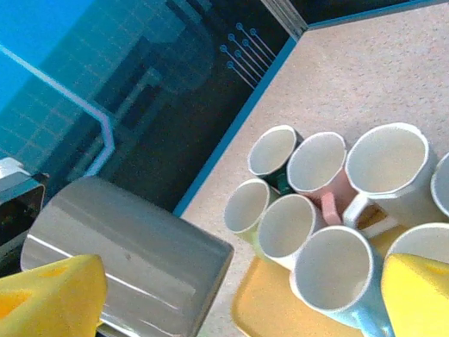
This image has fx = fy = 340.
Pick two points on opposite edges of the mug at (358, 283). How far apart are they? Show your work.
Real span ~ 7.0 cm
Endpoints: (335, 320), (377, 254)
Apparent span = sqrt((377 - 335)**2 + (320 - 254)**2) = 78 px
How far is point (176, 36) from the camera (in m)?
0.766
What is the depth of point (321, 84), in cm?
68.4
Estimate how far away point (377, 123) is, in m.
0.521
